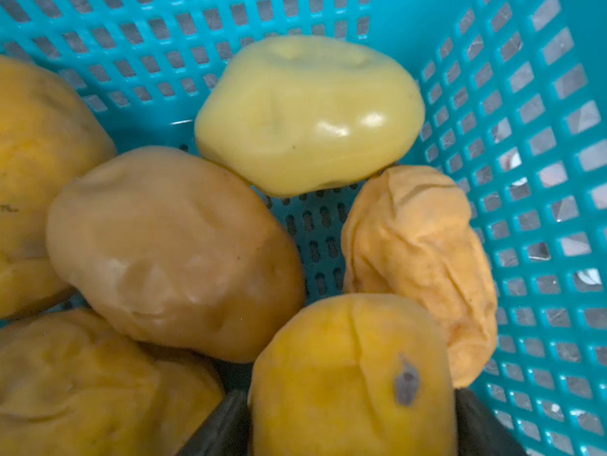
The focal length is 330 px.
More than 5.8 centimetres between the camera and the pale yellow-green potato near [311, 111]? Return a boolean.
True
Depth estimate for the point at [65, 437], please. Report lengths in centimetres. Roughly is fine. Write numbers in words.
Ten centimetres.
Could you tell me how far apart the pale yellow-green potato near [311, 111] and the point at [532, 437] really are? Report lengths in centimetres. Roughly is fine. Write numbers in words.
Fifteen centimetres.
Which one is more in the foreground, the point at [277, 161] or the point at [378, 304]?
The point at [378, 304].
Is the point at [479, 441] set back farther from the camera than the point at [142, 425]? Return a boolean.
False
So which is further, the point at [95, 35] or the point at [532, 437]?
The point at [95, 35].
